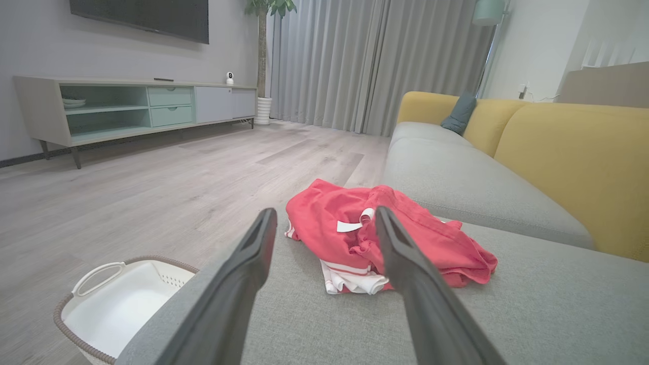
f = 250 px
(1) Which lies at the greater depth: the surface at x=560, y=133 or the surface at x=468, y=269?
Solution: surface at x=560, y=133
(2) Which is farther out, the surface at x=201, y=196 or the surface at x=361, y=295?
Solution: surface at x=201, y=196
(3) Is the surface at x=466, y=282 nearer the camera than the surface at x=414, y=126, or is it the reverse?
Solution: surface at x=466, y=282
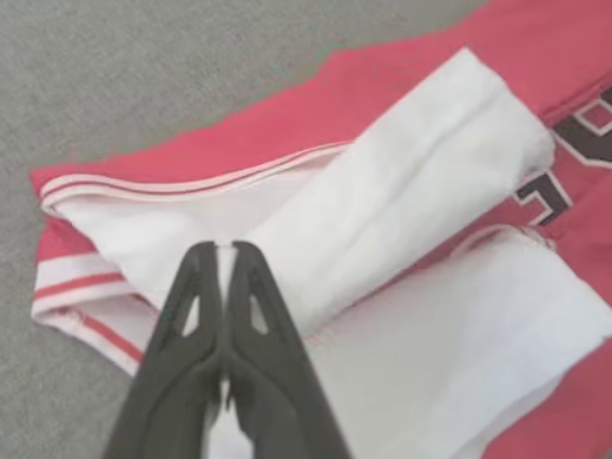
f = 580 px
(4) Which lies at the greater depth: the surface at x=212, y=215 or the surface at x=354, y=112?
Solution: surface at x=354, y=112
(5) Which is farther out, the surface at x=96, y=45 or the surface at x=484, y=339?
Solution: surface at x=96, y=45
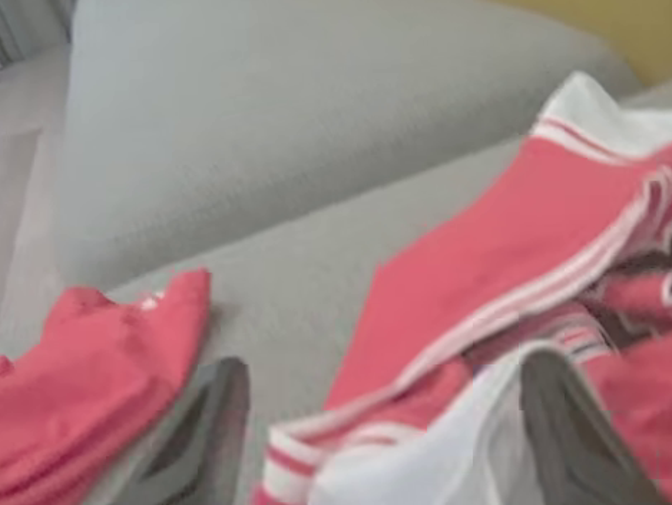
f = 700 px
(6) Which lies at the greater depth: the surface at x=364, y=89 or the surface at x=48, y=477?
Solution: surface at x=364, y=89
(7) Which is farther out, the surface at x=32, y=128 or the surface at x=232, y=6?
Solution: surface at x=32, y=128
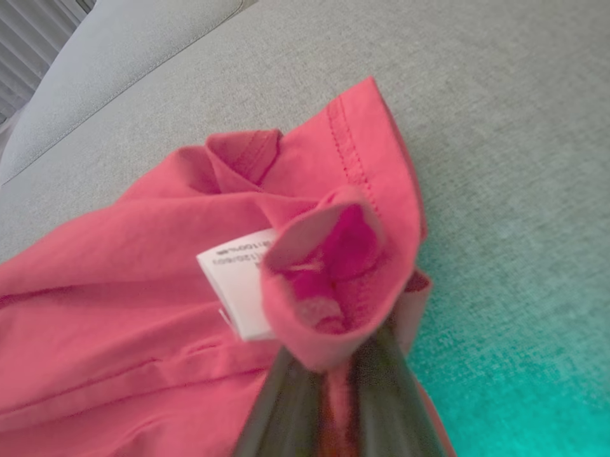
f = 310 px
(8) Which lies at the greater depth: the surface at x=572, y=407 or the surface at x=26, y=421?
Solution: surface at x=26, y=421
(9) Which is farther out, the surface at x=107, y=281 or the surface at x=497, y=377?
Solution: surface at x=107, y=281
